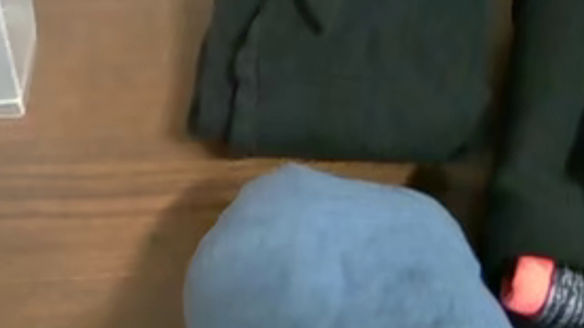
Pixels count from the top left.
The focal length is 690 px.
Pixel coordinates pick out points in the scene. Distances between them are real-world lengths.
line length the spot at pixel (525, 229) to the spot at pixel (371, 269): 6.1 centimeters
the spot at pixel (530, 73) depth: 28.1 centimeters
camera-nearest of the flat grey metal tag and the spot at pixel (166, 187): not in the image
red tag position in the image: (527, 288)
